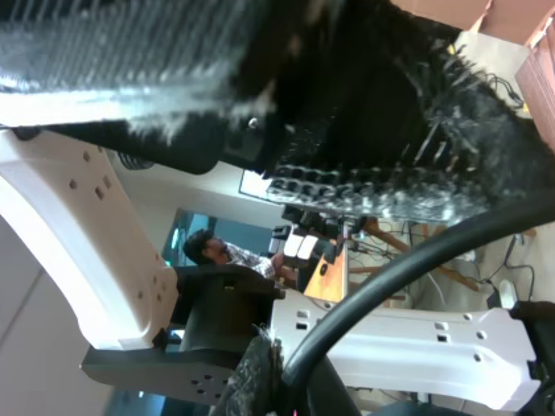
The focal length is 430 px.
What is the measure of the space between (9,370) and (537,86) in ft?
8.47

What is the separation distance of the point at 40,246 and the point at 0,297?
234.9 centimetres

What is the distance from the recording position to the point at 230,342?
0.31m

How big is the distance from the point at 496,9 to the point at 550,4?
80 millimetres

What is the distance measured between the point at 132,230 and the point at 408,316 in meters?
0.21

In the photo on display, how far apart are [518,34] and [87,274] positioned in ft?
2.39

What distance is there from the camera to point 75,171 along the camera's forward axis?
24.2cm

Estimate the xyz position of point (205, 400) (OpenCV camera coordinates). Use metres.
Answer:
(-0.054, 0.146, 0.328)

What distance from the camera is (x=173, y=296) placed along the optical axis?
0.34 metres

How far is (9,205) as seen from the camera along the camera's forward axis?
23.6 cm

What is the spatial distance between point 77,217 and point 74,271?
0.141ft

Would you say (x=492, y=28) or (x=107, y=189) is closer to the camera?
(x=107, y=189)

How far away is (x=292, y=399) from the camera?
73mm

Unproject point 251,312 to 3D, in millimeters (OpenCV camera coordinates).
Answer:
(-20, 81, 334)

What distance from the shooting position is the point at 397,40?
0.11m

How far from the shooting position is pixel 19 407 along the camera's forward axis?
2.29 metres

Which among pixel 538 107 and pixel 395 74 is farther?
pixel 538 107

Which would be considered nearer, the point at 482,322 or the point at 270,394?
the point at 270,394

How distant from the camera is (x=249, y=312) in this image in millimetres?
332

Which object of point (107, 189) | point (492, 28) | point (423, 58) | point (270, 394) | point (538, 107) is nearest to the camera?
point (270, 394)

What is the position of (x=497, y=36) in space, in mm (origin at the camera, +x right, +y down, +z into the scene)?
(361, -282, 681)

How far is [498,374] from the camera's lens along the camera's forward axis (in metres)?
0.30

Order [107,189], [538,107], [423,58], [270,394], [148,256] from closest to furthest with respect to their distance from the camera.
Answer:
[270,394] < [423,58] < [107,189] < [148,256] < [538,107]
